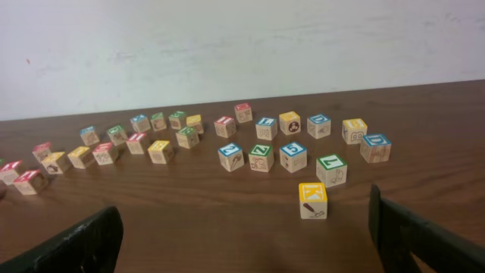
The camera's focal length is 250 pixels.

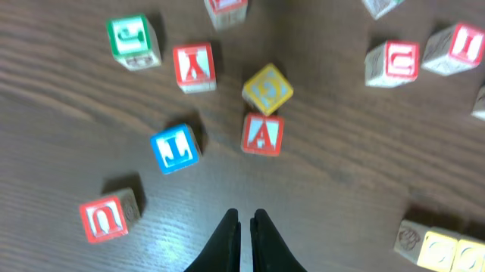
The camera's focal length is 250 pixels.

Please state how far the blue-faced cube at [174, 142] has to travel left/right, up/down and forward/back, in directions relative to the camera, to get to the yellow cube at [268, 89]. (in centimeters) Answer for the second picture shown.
7.3cm right; 4.3cm up; 0.6cm forward
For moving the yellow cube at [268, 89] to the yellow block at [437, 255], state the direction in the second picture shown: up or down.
down
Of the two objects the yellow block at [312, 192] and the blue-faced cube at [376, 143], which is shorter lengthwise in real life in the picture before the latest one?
the yellow block
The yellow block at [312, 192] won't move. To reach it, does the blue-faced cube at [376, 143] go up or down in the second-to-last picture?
down
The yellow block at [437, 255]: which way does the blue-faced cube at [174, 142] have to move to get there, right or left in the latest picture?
right
